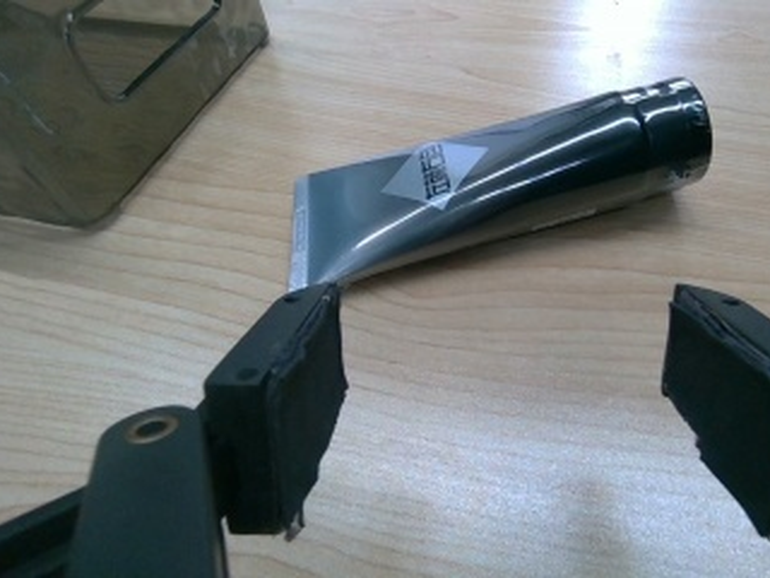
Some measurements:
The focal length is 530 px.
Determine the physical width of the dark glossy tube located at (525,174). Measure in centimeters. 3.9
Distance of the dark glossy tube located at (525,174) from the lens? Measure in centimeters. 17.0
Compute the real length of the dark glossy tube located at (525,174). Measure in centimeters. 14.4
